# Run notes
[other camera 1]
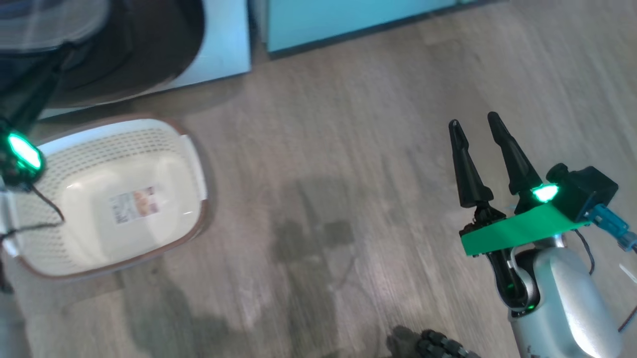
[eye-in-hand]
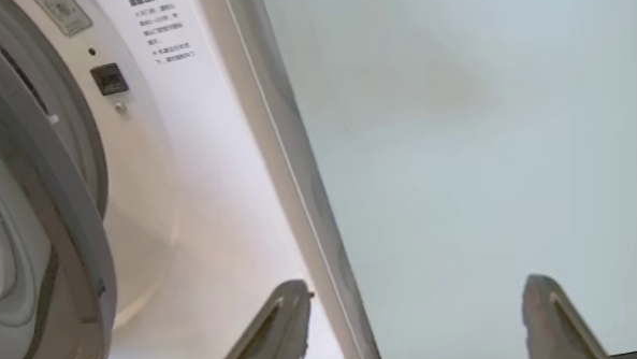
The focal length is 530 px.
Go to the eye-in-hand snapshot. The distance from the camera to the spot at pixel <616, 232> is 18 inches.
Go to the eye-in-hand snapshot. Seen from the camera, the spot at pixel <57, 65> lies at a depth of 17 inches.
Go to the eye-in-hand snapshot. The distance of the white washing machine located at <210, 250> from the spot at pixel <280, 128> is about 5 inches.
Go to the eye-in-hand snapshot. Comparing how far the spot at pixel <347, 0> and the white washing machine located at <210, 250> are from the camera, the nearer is the spot at pixel <347, 0>.
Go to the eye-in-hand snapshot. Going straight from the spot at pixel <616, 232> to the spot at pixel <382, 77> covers 10 inches.
